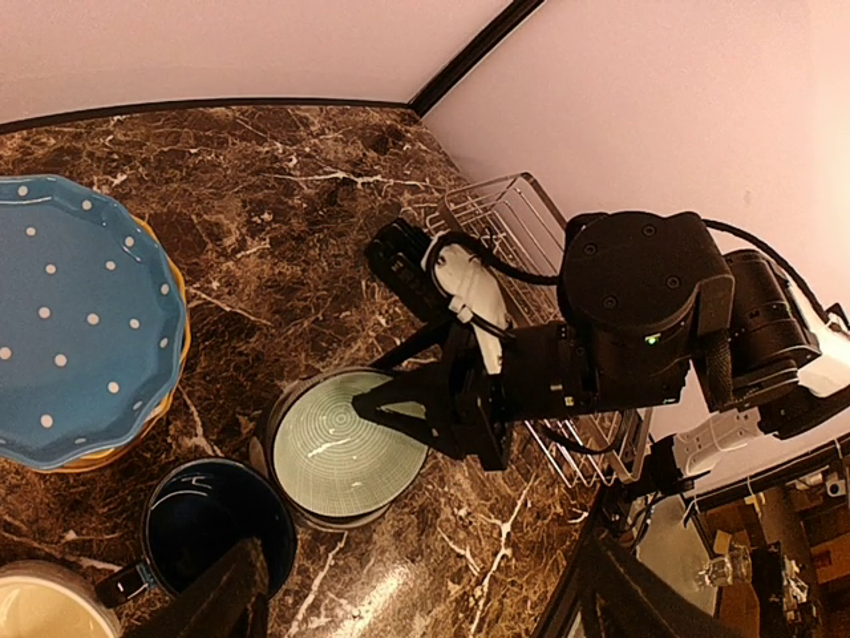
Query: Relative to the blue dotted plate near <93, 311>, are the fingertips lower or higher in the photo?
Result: In the photo, the fingertips appear lower than the blue dotted plate near <93, 311>.
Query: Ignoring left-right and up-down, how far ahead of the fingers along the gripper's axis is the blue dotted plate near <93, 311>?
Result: 15.6 cm from the fingertips.
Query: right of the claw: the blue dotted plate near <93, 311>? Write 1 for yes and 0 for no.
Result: 0
